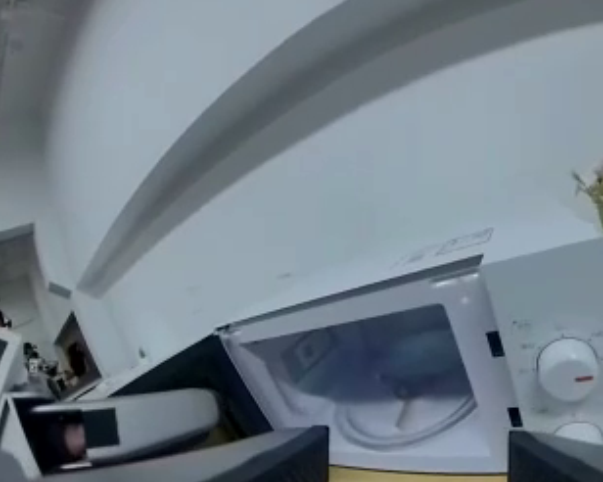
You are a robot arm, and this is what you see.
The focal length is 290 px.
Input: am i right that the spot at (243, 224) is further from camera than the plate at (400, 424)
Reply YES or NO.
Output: YES
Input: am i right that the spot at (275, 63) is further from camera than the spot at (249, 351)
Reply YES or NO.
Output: YES
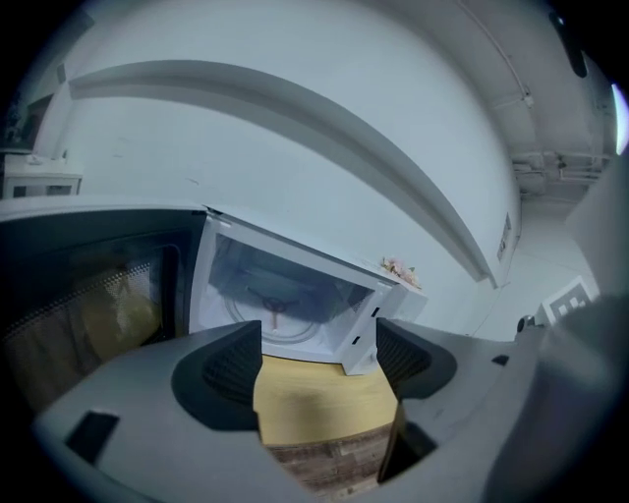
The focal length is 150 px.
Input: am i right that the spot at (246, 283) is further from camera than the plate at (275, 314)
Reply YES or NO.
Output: YES
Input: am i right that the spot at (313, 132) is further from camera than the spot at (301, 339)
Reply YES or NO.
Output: YES
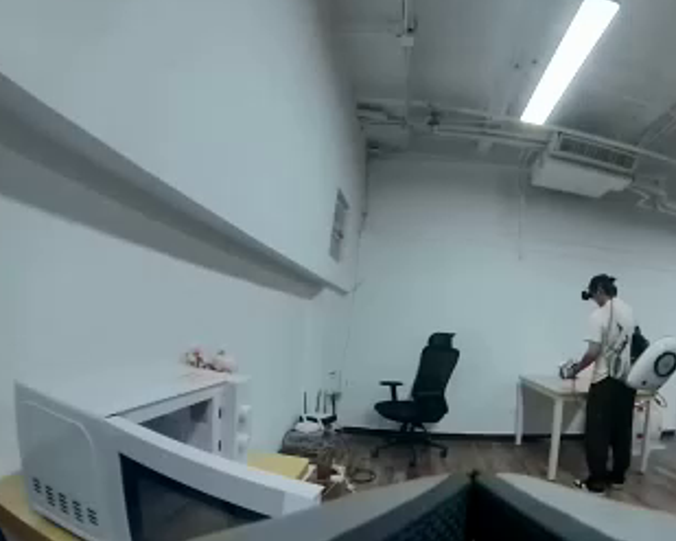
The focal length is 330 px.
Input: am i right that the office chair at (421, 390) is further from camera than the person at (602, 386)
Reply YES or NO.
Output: YES
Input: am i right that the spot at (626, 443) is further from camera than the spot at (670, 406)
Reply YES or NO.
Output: NO
